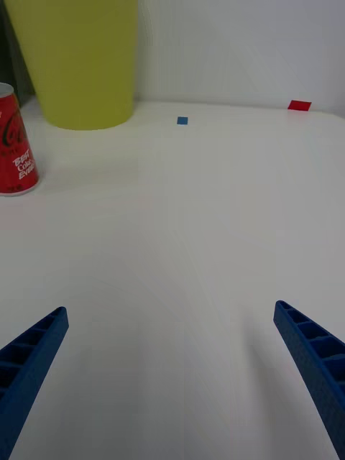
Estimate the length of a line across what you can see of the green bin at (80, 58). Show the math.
Actual size ≈ 16.1 cm
Edges: (26, 65), (134, 65)
Apparent size = 134 - 26 = 108 px
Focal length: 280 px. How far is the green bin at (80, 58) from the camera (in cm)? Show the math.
Depth = focal length · actual size / apparent size = 280 · 16.1 / 108 = 41.7 cm
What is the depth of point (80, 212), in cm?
29.6
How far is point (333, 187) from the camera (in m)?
0.364
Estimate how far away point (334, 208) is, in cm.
32.8
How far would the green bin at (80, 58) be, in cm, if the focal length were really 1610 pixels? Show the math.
Depth = focal length · actual size / apparent size = 1610 · 16.1 / 108 = 240.0 cm
